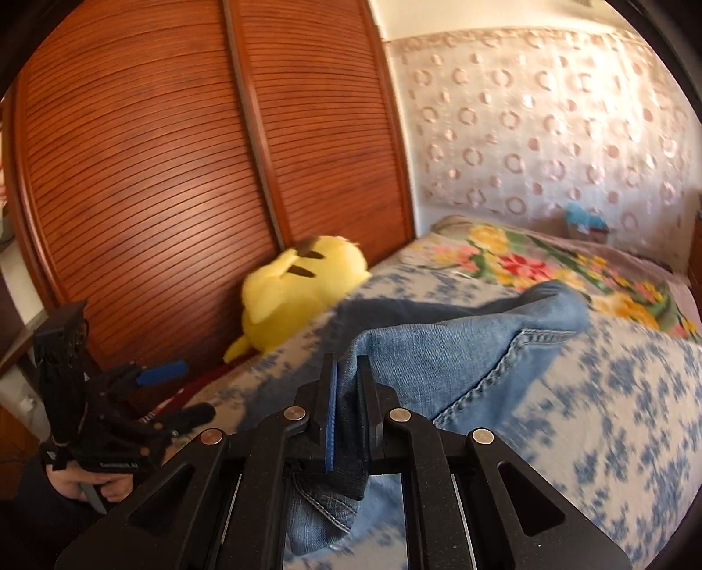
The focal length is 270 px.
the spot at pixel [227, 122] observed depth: 616 mm
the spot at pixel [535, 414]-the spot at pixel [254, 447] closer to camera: the spot at pixel [254, 447]
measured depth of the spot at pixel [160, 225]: 574 mm
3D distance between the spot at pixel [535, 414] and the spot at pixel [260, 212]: 819 mm
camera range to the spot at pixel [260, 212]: 781 mm
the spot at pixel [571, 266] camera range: 801 mm
